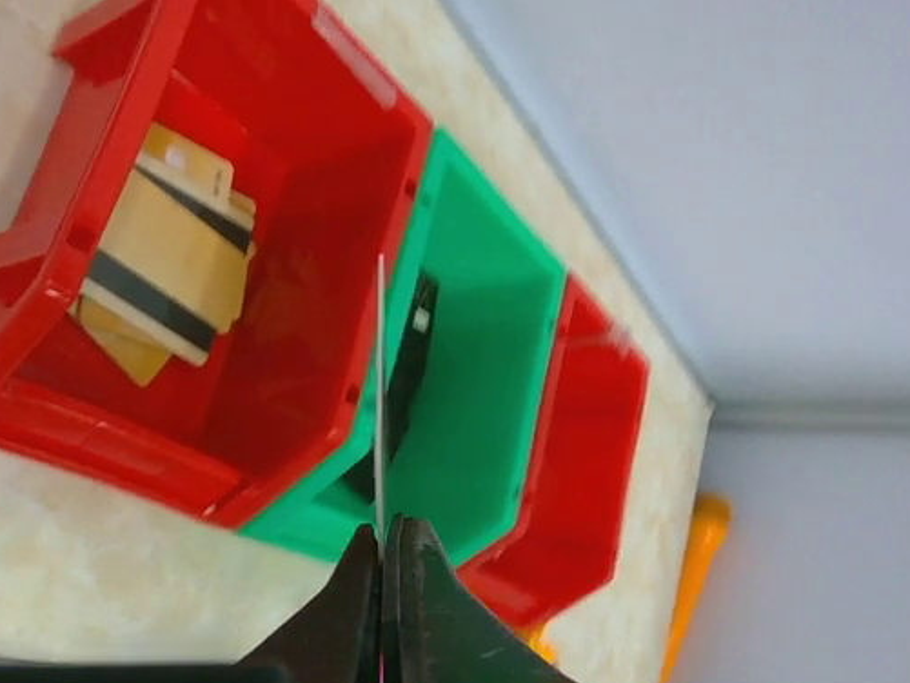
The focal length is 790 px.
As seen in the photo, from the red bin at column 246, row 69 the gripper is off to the right.
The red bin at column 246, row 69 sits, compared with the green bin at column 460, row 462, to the left in the photo.
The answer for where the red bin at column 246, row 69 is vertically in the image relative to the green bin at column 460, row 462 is up.
